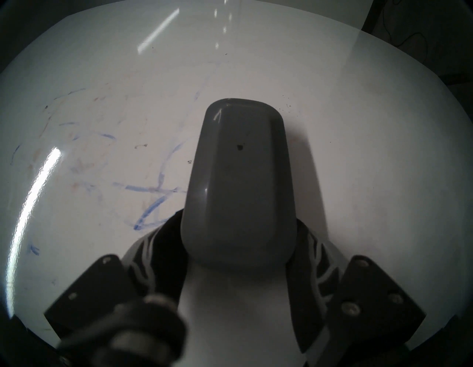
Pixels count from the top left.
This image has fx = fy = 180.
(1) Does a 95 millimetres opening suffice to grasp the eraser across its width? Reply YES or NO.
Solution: YES
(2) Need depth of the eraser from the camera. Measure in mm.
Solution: 96
